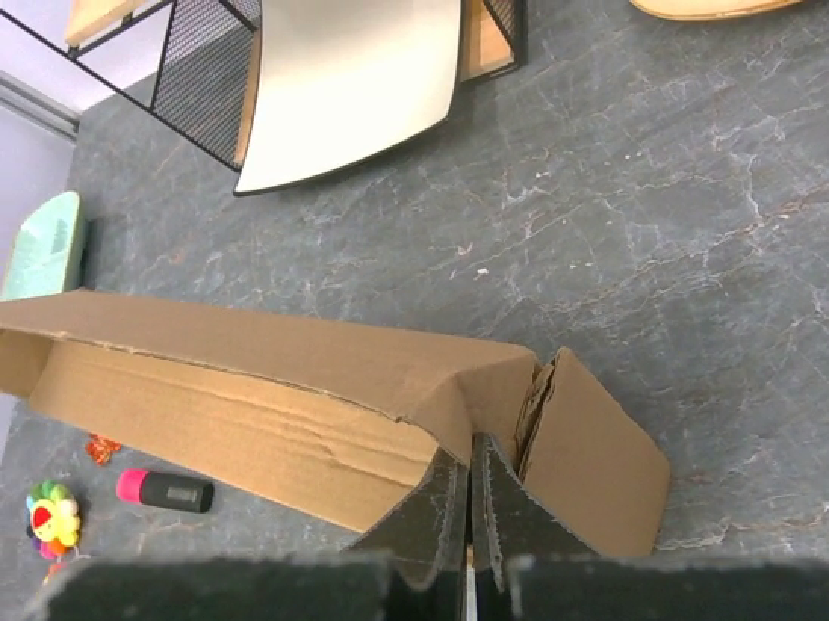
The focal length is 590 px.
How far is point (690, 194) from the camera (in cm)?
34.3
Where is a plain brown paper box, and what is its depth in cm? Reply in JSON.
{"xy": [321, 416], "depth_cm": 19.8}
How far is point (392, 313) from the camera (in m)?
0.428
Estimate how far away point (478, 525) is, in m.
0.090
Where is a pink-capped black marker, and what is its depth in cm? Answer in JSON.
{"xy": [176, 491], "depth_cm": 47.1}
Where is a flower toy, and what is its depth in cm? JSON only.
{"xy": [52, 506], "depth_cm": 53.8}
